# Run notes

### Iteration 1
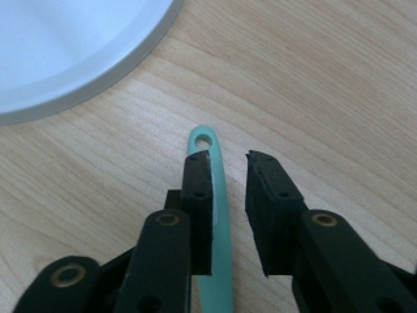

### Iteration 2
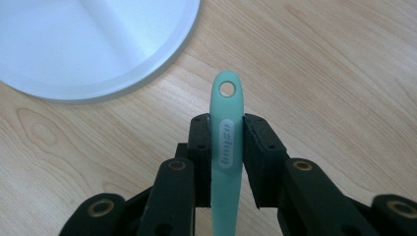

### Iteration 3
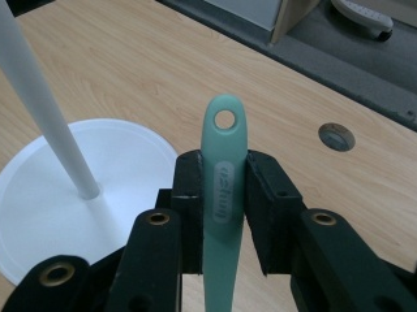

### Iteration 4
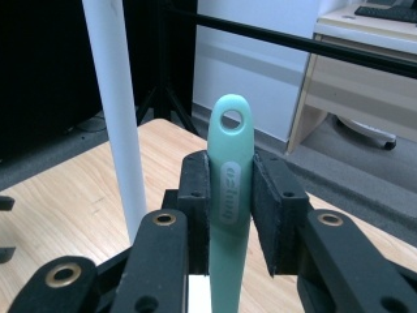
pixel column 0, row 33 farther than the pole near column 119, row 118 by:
93.5 centimeters.
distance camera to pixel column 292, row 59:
137.5 centimeters.
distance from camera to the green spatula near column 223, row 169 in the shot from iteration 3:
10.1 centimeters.
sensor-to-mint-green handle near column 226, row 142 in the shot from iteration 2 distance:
10.1 centimeters.
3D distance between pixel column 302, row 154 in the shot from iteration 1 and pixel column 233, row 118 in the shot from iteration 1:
3.8 centimeters.
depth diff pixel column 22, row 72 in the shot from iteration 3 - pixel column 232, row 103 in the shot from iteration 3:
6.1 centimeters.
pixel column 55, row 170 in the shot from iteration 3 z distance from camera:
30.8 centimeters.
